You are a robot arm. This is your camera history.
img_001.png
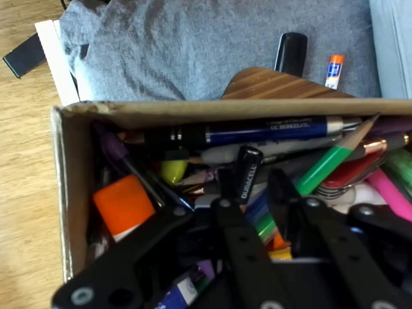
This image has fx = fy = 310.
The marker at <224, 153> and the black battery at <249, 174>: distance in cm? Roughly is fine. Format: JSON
{"value_cm": 2}
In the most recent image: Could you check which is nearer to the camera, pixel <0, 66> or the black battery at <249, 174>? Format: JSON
{"value": "black battery at <249, 174>"}
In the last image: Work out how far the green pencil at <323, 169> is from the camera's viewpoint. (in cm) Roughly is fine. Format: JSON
{"value_cm": 18}
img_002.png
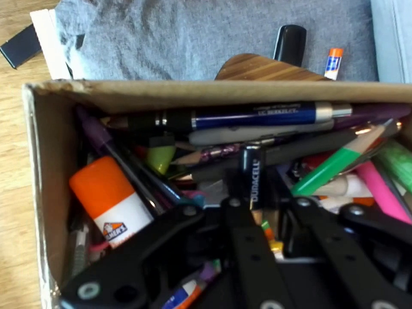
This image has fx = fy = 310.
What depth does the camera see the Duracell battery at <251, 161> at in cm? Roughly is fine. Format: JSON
{"value_cm": 16}
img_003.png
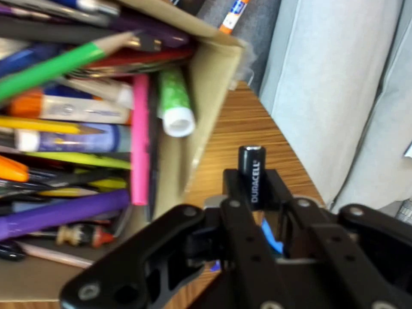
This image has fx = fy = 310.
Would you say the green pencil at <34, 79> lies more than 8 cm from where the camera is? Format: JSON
{"value": true}
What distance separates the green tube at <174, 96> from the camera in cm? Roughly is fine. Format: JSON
{"value_cm": 22}
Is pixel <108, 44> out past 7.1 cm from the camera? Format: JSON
{"value": true}
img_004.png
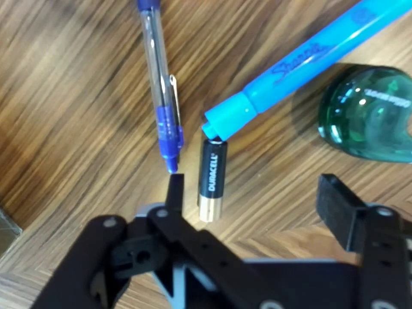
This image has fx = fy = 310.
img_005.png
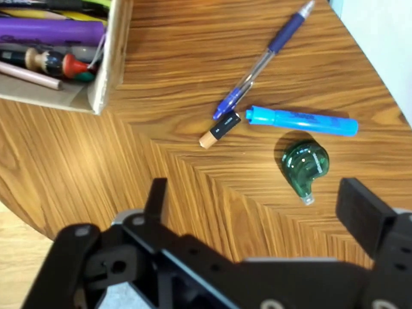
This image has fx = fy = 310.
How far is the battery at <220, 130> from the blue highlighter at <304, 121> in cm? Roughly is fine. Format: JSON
{"value_cm": 9}
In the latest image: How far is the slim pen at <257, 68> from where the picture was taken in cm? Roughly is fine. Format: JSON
{"value_cm": 32}
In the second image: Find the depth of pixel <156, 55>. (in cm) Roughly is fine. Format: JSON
{"value_cm": 68}
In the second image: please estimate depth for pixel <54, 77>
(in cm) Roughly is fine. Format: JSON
{"value_cm": 75}
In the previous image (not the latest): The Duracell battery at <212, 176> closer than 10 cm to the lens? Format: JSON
{"value": false}
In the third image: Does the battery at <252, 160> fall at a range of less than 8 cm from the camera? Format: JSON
{"value": false}
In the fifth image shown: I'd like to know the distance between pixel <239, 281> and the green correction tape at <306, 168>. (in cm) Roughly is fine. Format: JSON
{"value_cm": 29}
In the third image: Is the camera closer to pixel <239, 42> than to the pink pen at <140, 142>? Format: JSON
{"value": true}
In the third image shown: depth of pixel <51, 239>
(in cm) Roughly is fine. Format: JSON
{"value_cm": 24}
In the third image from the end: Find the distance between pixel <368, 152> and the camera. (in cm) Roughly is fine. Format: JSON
{"value_cm": 99}
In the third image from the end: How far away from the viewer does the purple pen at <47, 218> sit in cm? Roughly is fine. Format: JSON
{"value_cm": 22}
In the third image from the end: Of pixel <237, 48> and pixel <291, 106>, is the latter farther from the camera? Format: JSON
{"value": true}
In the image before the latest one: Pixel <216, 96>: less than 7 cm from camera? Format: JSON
{"value": false}
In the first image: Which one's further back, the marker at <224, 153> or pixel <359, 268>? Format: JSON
{"value": "marker at <224, 153>"}
